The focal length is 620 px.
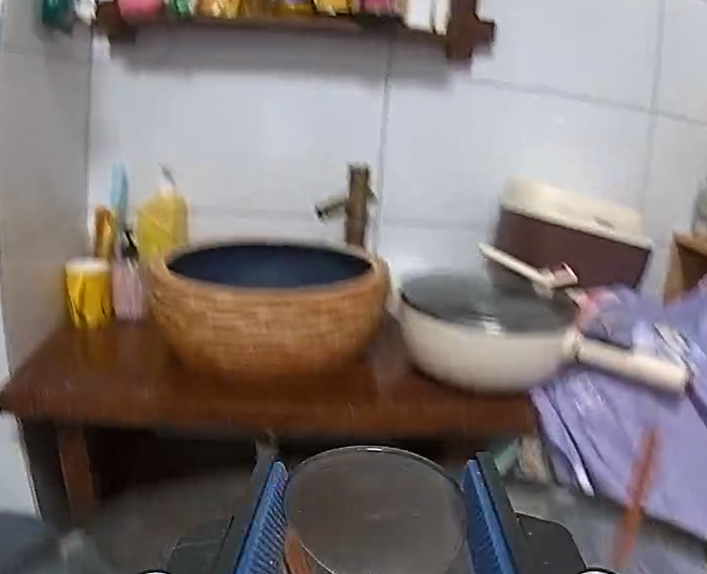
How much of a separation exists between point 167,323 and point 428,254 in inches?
23.29

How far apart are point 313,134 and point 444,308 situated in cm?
49.2

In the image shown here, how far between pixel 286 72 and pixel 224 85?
0.123m

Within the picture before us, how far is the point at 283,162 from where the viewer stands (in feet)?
3.944

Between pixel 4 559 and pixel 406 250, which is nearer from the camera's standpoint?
pixel 4 559

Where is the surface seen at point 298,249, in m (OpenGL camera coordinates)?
(-0.102, 0.071, -1.151)

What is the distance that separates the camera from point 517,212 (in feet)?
3.563

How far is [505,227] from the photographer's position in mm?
1124

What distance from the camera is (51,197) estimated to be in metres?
0.990

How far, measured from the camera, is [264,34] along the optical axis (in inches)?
44.64

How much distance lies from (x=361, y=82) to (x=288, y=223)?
0.316 m

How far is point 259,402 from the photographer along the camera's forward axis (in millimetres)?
837

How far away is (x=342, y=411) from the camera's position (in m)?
0.834

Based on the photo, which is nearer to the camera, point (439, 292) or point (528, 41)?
point (439, 292)

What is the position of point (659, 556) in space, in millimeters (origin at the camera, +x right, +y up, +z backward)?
(310, -273, -534)

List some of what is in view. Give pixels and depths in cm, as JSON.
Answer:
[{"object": "wooden side table", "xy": [270, 395], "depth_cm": 85.8}, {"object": "woven basin", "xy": [275, 304], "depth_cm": 82.2}, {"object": "white lidded pan", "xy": [487, 335], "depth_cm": 83.9}]

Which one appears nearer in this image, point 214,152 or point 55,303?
point 55,303

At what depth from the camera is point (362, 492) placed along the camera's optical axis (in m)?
0.127
